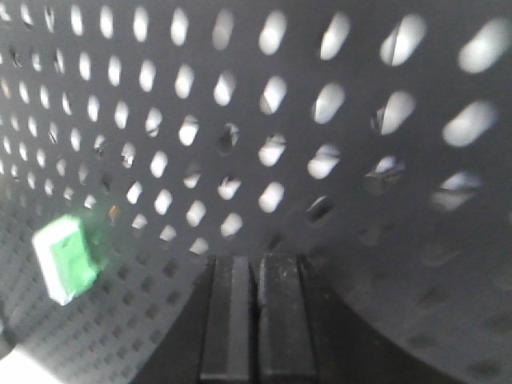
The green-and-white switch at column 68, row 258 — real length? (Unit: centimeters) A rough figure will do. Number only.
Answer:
4
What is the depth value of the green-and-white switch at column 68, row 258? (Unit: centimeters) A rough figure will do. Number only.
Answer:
18
